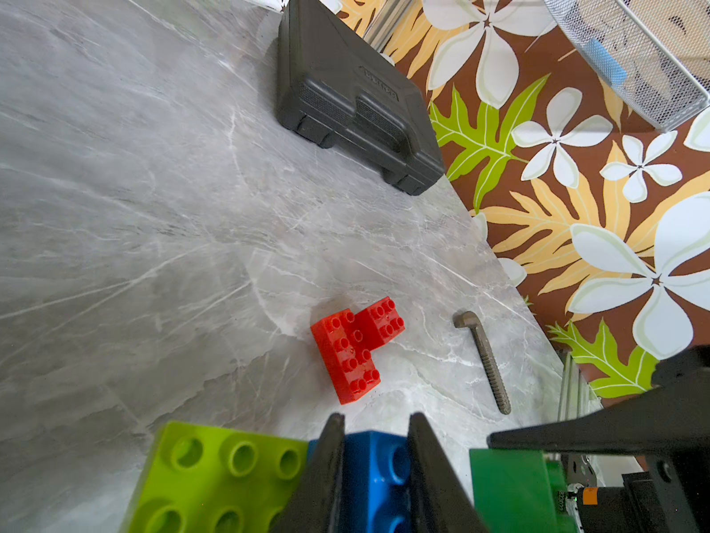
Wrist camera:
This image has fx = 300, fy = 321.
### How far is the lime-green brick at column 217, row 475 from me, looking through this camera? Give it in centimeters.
8 centimeters.

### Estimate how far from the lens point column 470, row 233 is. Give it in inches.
21 inches.

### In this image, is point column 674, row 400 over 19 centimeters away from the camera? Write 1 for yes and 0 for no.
0

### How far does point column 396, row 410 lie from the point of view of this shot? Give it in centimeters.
27 centimeters.

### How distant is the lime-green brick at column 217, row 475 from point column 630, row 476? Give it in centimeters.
44 centimeters.

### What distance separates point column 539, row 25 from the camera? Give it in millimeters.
467 millimeters.

